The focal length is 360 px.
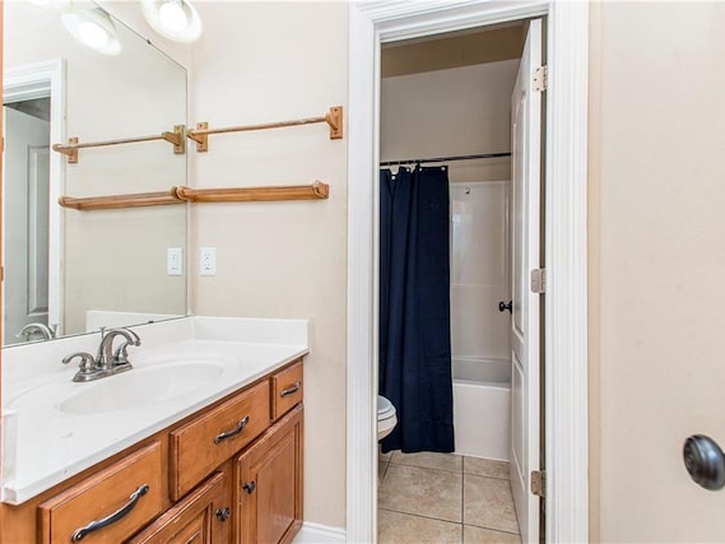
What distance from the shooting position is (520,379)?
161 centimetres

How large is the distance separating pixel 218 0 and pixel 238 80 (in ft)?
1.24

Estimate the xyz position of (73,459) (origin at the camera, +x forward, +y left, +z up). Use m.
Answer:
(0.61, 0.49, -0.32)

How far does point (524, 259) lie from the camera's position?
57.9 inches

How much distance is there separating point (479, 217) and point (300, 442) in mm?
2123

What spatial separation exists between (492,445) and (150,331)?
1.97 meters

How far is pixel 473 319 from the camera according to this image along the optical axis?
2860 mm

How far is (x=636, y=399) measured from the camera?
36.0 inches

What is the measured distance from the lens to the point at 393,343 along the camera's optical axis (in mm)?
2336

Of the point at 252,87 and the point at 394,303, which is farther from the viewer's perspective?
the point at 394,303

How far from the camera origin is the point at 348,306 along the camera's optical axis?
4.57 feet

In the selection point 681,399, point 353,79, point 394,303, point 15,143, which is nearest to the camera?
point 681,399

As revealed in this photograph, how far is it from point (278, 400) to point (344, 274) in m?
0.52

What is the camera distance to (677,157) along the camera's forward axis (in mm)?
728

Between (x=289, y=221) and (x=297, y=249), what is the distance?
12cm

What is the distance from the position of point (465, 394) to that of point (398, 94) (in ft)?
7.38

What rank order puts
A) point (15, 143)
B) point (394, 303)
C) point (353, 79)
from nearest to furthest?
point (15, 143) → point (353, 79) → point (394, 303)

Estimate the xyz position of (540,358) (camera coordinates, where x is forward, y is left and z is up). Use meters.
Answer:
(1.43, -0.70, -0.34)

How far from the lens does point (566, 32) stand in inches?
47.9

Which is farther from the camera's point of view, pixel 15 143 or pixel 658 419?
pixel 15 143

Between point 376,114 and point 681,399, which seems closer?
point 681,399

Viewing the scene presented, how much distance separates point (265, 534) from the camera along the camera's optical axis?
1.17 meters

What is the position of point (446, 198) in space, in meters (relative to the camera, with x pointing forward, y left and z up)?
(2.47, -0.57, 0.50)
